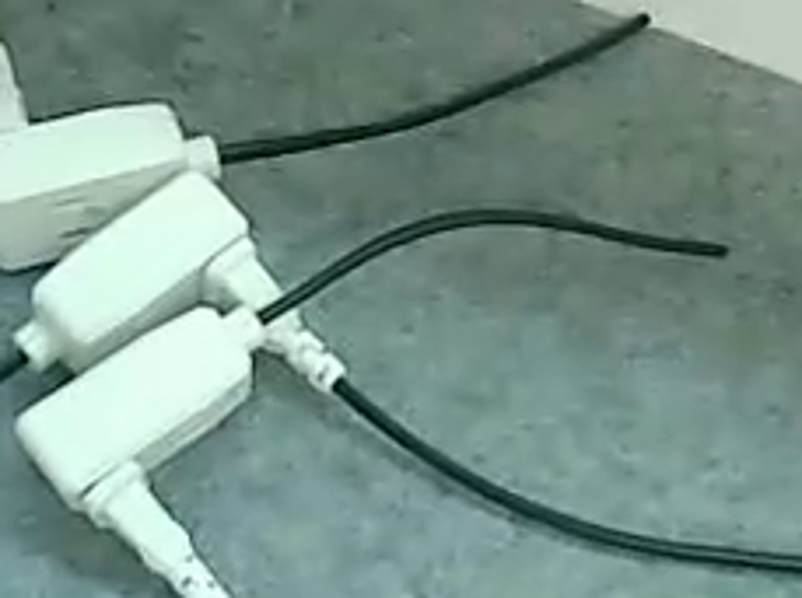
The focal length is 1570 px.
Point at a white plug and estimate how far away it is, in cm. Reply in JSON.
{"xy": [47, 183], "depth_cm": 35.8}
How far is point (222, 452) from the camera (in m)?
0.362
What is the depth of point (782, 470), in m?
0.381
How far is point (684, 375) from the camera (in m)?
0.389
